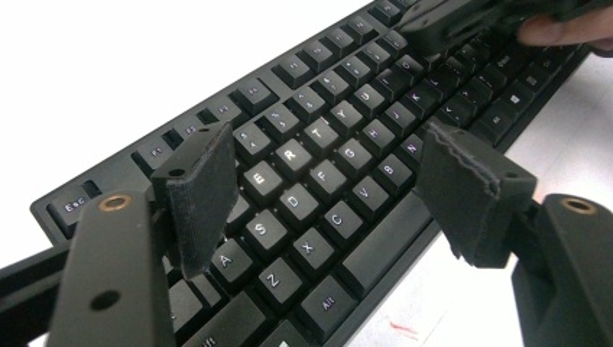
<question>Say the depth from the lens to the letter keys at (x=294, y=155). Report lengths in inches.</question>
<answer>About 5.9in</answer>
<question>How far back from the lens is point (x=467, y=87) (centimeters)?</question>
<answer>About 18.5cm</answer>
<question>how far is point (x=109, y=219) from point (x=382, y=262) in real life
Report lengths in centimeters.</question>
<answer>About 10.5cm</answer>
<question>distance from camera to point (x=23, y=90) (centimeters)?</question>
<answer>About 16.9cm</answer>
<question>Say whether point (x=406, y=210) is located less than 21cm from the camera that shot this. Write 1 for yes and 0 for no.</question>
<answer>1</answer>
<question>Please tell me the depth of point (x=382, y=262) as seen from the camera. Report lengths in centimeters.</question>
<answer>About 13.5cm</answer>
